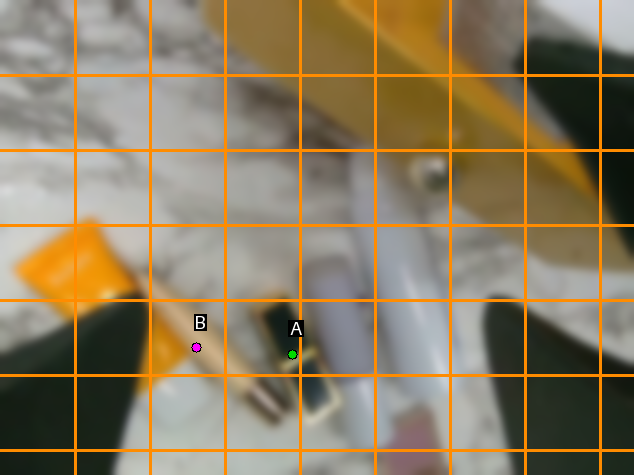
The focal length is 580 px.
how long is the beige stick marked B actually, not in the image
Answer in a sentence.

The longest side of the beige stick marked B is approximately 120 millimetres.

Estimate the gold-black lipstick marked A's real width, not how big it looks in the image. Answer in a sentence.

The width across the gold-black lipstick marked A works out to 24 millimetres.

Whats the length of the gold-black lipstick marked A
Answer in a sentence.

The physical length of the gold-black lipstick marked A comes to roughly 77 millimetres.

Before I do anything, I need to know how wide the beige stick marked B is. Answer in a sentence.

Width-wise, the beige stick marked B comes in at 21 millimetres.

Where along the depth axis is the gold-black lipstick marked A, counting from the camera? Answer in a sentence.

In this image, the depth of the gold-black lipstick marked A is roughly 332 millimetres.

